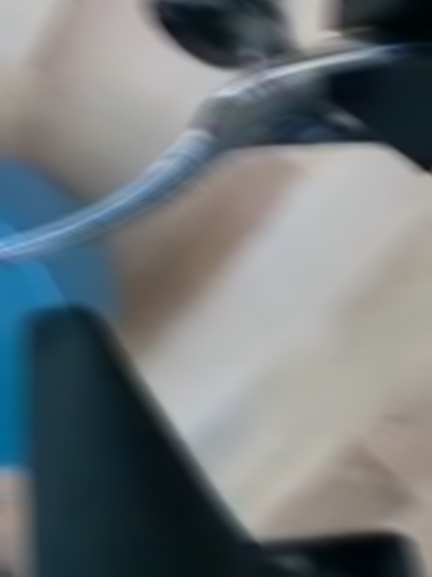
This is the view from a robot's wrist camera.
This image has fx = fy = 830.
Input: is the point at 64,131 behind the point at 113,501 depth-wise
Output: Yes
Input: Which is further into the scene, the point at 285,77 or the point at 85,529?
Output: The point at 85,529
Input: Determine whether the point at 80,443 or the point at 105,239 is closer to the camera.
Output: The point at 80,443
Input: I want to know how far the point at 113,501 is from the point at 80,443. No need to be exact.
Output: 1 cm
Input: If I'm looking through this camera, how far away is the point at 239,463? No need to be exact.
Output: 43 cm
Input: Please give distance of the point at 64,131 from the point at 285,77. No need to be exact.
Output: 30 cm
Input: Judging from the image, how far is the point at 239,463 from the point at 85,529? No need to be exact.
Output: 28 cm
